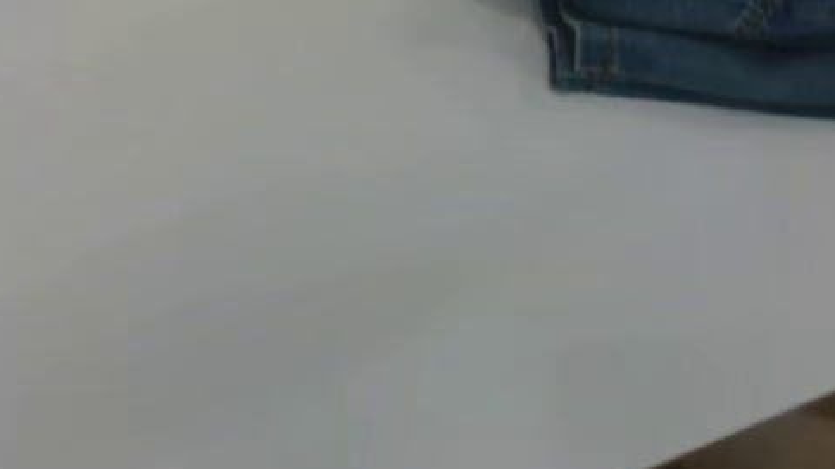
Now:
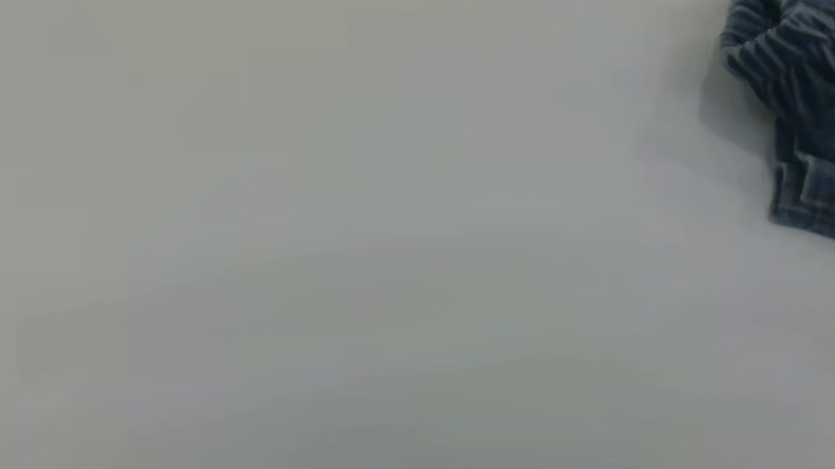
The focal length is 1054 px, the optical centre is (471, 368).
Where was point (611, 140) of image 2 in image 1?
[377, 32]
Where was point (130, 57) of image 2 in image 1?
out of view
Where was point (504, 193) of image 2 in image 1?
[282, 117]
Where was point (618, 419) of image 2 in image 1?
[450, 337]
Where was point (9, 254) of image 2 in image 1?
out of view
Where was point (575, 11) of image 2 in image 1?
out of view
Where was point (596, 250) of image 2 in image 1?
[389, 161]
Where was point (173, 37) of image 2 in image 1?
out of view
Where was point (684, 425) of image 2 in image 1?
[512, 327]
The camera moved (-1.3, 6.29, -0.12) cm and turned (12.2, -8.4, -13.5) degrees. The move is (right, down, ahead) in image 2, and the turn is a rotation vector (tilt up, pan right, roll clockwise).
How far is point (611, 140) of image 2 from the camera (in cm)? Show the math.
Same point in image 1: (377, 32)
Lens distortion: small
Corrected for the turn = (377, 32) rotated by (-12.2, 8.4, 13.5) degrees = (584, 271)
Shift in y = 271 - 140 = 131 px
Pixels from centre = 271 - 368 = -97 px
Depth = (focal length × move down - pixels from centre × move ahead) / shift = (1054 × 6.29 - (-97) × (-0.12)) / 131 = (6629.66 - 11.64) / 131 = 6618.02 / 131 = 50.5 cm
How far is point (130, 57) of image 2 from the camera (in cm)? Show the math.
Same point in image 1: out of view, so can't triangulate
Depth ≈ 53.9 cm
